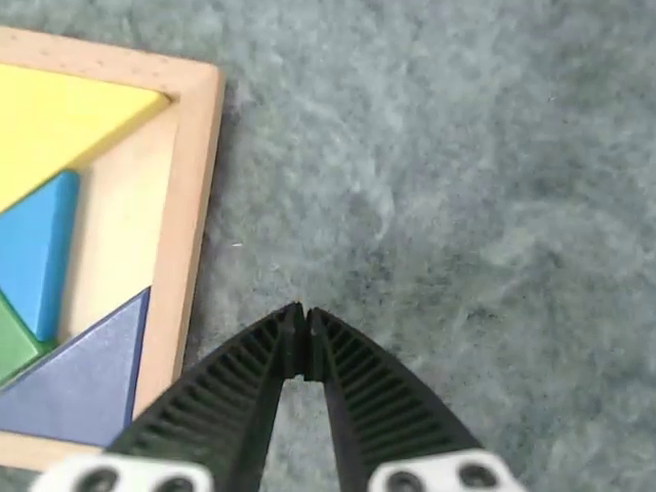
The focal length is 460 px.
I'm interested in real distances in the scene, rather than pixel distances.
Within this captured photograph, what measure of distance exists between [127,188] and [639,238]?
0.512 ft

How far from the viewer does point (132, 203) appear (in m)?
0.137

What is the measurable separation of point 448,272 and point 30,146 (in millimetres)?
126

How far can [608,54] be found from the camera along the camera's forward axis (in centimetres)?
14.0

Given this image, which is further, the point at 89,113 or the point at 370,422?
the point at 89,113

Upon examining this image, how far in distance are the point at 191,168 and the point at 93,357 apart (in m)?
0.061

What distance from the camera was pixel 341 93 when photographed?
13.8 centimetres

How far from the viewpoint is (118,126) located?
0.130 m

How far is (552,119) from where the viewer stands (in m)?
0.140

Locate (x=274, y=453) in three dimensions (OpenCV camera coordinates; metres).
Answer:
(-0.020, 0.065, 0.145)

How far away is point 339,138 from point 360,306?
0.169ft

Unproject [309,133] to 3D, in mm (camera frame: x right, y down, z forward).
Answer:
(-9, -34, 138)

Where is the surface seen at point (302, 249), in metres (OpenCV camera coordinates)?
(-0.011, 0.001, 0.141)

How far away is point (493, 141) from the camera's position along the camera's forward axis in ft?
0.459

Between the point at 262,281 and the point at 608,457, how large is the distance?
12.4 cm

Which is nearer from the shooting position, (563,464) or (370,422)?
(370,422)

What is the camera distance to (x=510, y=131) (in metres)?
0.140

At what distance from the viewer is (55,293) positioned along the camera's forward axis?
13.4 cm

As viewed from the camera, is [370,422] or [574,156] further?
[574,156]

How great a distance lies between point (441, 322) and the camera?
14.4 cm

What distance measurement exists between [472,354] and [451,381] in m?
0.011
